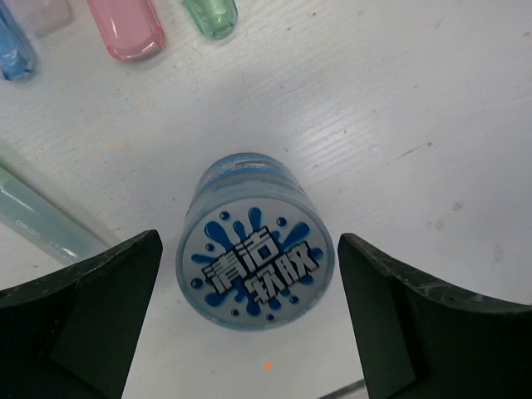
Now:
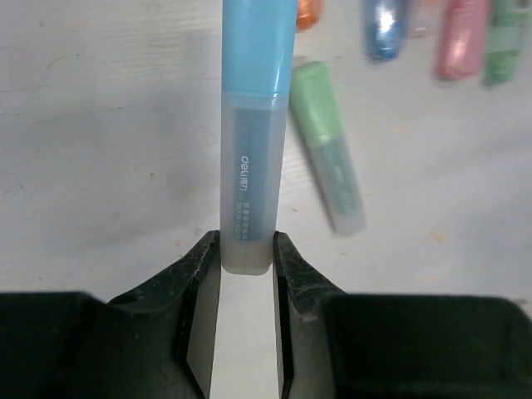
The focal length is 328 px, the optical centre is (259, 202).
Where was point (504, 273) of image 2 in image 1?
hidden
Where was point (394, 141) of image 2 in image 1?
[113, 159]
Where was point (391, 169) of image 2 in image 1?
[130, 191]
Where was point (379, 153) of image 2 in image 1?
[101, 179]
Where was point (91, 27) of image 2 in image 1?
out of view
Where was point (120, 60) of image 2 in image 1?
out of view
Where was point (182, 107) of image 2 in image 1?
out of view
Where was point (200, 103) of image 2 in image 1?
out of view
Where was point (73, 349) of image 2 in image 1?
on the gripper
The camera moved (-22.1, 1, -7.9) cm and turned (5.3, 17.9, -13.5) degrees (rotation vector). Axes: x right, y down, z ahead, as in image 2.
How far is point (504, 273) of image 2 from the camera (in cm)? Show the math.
Match in image 1: hidden, so can't triangulate
Depth ≈ 31.2 cm
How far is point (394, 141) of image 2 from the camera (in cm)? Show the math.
Match in image 1: (113, 159)
Lens distortion: small
With the camera's turn undone = (113, 159) rotated by (-5.3, -17.9, 13.5) degrees = (-16, 131)
Shift in x = -16 − 394 = -410 px
Pixels from centre = -16 − 259 = -275 px
Depth = (focal length × move right − pixels from centre × move ahead) / shift = (328 × (-22.1) − (-275) × (-7.9)) / (-410) = (-7248.8 − 2172.5) / (-410) = -9421.3 / (-410) = 23.0 cm
